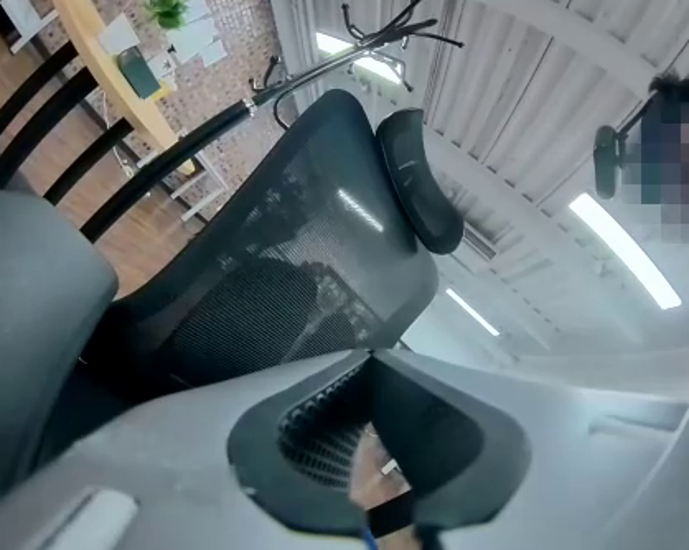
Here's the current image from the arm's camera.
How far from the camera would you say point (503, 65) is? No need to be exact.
124cm
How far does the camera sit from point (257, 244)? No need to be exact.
31cm
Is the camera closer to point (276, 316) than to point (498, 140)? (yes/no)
yes
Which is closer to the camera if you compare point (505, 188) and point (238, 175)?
point (505, 188)
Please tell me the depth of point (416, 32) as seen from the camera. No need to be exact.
55cm
